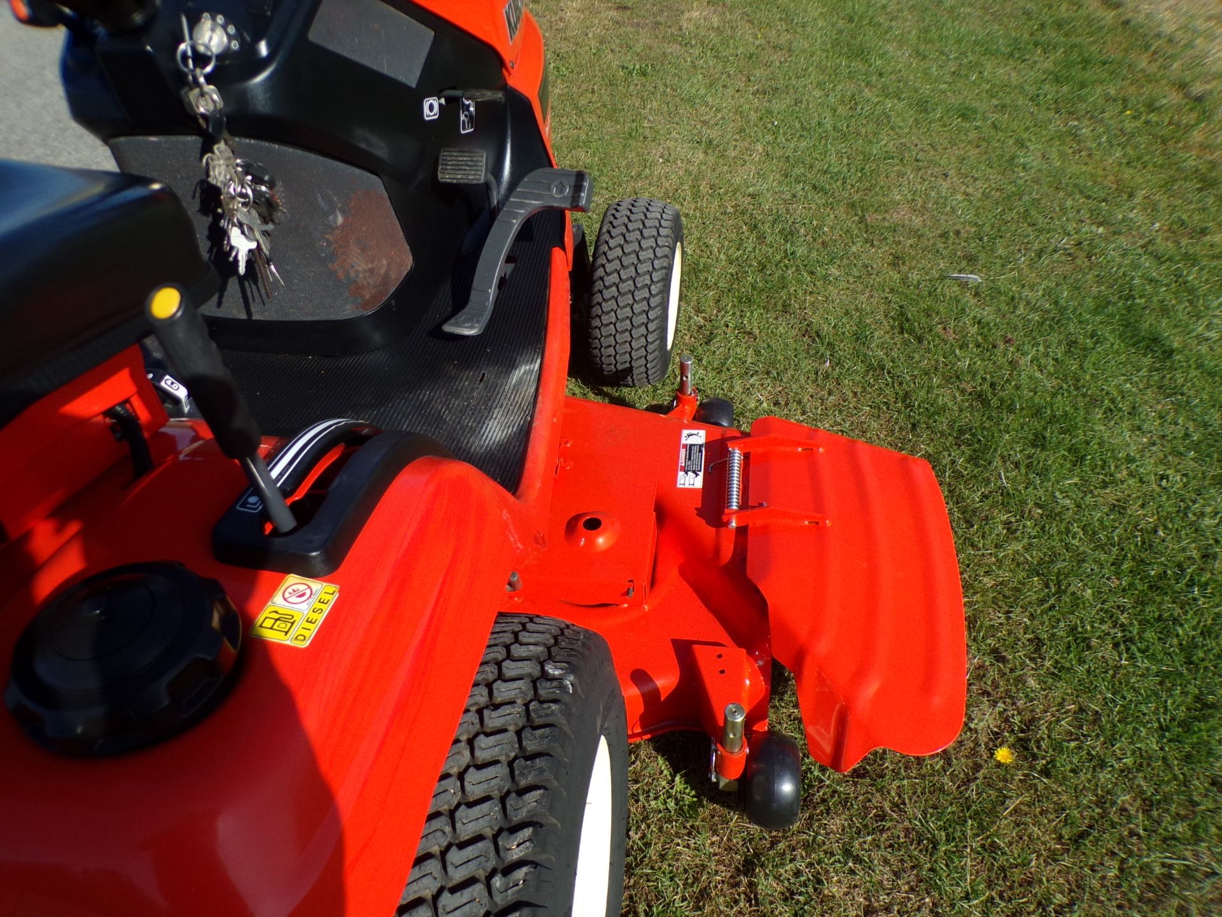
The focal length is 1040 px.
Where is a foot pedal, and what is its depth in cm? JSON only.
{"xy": [507, 231], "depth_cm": 122.7}
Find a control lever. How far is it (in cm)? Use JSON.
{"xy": [215, 394], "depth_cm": 58.8}
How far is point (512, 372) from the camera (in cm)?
119.6
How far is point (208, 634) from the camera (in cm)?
61.3
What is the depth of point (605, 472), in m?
1.208
